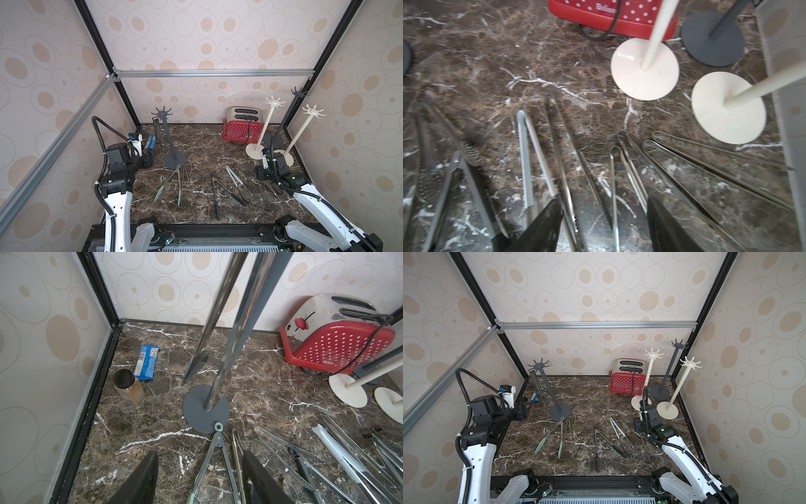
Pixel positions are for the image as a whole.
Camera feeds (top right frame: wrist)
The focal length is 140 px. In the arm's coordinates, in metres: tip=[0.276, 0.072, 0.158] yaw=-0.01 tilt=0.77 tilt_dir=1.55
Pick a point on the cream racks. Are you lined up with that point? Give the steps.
Cream racks: at (644, 69)
Going straight down, the gripper lands at: (604, 186)
Gap right in the picture ≈ 0.081 m
Gap up in the picture ≈ 0.207 m
Picture right, in the arm's axes = (cos(yaw), sin(yaw)) = (cos(-0.01), sin(-0.01)) = (1.000, -0.010)
Picture up, in the arm's axes = (-sin(yaw), cos(yaw)) = (0.010, 1.000)
Move = gap right × picture right + gap up × picture up = 0.081 × (1.000, -0.010) + 0.207 × (0.010, 1.000) = (0.083, 0.206) m
Goal = tip + move = (0.276, 0.072) + (0.083, 0.206) = (0.359, 0.278) m
Distance to move = √(0.083² + 0.206²) = 0.222 m
Lined up (within 0.02 m)? 0.222 ≥ 0.02, so no
